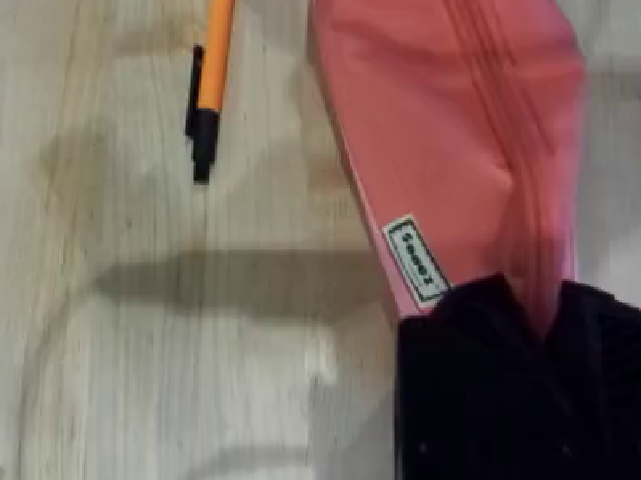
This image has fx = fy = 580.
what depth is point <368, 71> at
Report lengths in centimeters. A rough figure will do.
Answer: 22 cm.
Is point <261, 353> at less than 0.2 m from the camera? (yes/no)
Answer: No.
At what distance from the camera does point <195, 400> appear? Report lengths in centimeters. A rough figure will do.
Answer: 26 cm.
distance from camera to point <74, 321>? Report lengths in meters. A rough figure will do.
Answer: 0.26 m.
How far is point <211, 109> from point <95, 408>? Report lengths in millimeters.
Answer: 138 mm.
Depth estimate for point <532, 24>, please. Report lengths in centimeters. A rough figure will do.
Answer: 20 cm.
